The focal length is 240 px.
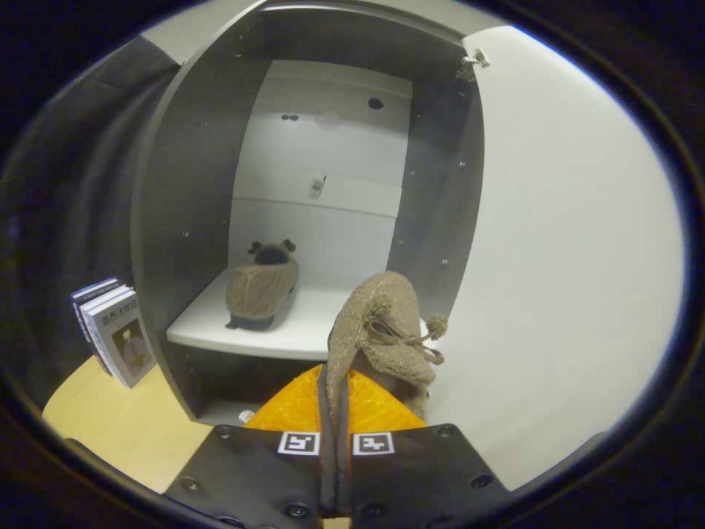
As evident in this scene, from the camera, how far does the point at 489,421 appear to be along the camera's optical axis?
0.171 metres

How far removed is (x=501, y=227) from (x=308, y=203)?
37.1cm

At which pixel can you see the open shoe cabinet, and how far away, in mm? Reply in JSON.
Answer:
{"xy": [185, 184], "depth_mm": 220}

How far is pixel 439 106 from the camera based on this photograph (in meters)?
0.326

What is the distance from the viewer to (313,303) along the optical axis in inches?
13.97

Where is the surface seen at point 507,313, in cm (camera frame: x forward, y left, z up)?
(19.6, -15.3, -5.2)

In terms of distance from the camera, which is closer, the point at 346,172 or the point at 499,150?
the point at 499,150

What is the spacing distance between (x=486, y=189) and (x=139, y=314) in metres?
0.709

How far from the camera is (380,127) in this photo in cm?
45.8

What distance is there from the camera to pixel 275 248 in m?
0.354

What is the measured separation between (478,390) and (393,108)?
63.1 centimetres

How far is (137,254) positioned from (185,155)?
0.142 meters

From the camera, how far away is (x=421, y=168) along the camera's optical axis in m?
0.411

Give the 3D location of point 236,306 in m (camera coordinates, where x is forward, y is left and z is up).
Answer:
(0.239, 0.127, -0.051)

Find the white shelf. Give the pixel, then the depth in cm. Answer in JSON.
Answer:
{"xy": [303, 330], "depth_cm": 27.2}

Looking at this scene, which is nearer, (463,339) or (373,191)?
(463,339)

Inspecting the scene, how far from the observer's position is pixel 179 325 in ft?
0.710

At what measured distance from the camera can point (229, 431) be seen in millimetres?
57
